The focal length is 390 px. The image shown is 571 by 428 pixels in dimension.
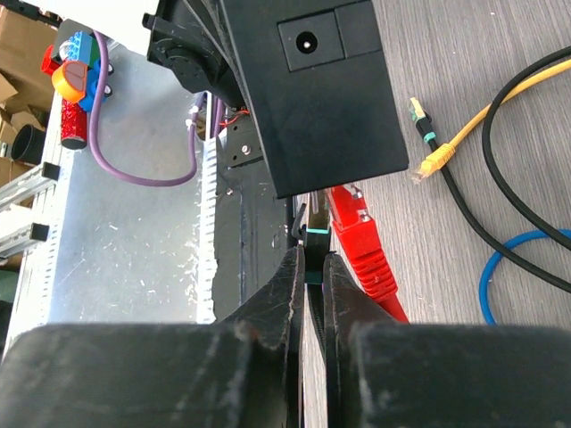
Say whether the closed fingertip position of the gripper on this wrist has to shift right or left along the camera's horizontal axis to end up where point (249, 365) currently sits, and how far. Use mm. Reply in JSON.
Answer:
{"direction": "left", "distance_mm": 16}

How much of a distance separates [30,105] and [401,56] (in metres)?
2.979

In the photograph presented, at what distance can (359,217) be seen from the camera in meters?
0.093

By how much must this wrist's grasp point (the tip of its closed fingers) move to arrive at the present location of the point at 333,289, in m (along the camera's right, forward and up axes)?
(0.001, -0.048, -0.003)

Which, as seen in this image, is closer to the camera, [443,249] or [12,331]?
[443,249]

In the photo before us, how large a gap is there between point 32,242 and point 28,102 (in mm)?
2451

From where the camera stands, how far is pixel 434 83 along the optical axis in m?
0.345

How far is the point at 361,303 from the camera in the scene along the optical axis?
0.297 ft

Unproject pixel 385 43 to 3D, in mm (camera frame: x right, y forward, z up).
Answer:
(104, 390, 177)

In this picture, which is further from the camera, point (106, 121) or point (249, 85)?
point (106, 121)

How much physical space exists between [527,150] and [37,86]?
2.945m

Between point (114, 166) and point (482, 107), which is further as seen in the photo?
point (114, 166)

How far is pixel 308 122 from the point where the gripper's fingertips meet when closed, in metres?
0.081

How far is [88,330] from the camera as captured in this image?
0.036m

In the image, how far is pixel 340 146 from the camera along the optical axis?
0.077 m

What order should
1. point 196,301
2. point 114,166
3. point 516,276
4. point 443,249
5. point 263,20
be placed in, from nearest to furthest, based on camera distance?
point 263,20
point 516,276
point 443,249
point 196,301
point 114,166

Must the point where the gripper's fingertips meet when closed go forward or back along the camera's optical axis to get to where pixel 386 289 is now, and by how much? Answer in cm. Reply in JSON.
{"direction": "back", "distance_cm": 4.8}

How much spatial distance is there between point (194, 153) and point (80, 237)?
28.3 centimetres

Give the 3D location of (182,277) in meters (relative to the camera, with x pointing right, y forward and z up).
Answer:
(-0.122, 0.476, -0.077)

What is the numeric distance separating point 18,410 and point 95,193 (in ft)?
2.252

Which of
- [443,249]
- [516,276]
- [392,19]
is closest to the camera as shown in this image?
[516,276]

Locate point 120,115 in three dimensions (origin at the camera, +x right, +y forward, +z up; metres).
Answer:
(-0.274, 0.677, 0.166)

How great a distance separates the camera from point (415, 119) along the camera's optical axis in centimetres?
34.0

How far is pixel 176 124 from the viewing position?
1.877 feet

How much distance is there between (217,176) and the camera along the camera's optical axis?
48.4 cm

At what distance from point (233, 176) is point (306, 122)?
1.303 feet

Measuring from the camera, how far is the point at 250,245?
42.6cm
